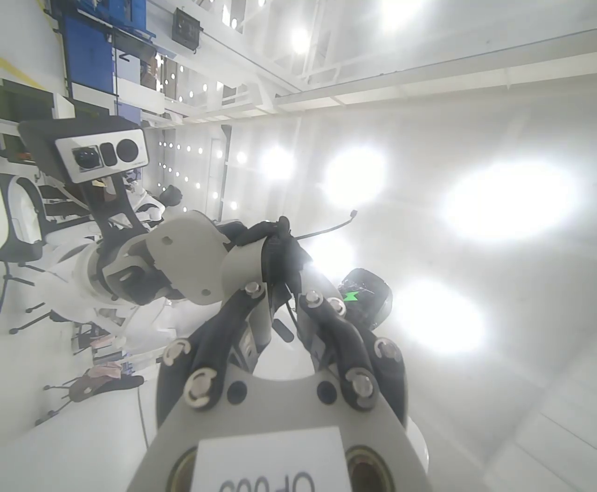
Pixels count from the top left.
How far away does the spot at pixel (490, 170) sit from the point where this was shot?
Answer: It's about 2.58 metres away.
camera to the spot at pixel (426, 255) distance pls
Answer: Depth: 3.16 metres.
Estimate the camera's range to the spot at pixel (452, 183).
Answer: 2.87 metres or so.
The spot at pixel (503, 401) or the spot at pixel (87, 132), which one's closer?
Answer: The spot at pixel (87, 132) is closest.
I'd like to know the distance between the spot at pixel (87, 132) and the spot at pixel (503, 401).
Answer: Just about 4.54 metres.
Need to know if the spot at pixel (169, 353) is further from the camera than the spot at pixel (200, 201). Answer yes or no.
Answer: No.
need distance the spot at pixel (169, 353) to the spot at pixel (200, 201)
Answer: Somewhere around 7.26 metres.
